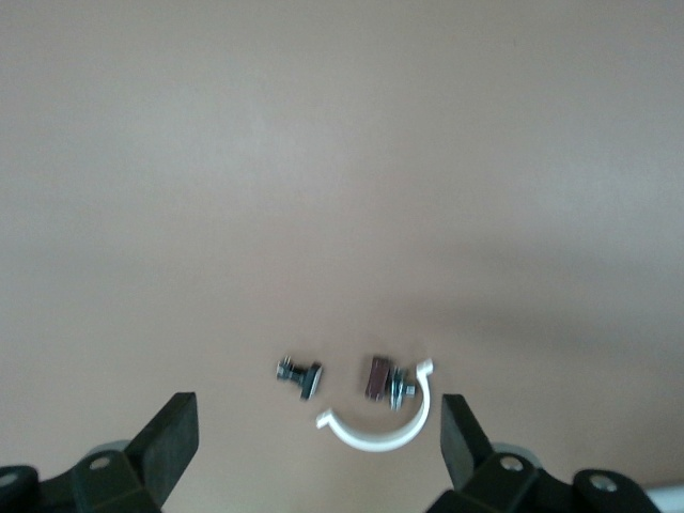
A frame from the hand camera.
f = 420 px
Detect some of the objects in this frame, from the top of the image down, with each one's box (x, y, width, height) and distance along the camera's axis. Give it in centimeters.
black metal knob: [277, 357, 46, 44], 61.5 cm
white curved handle: [316, 359, 118, 93], 63.5 cm

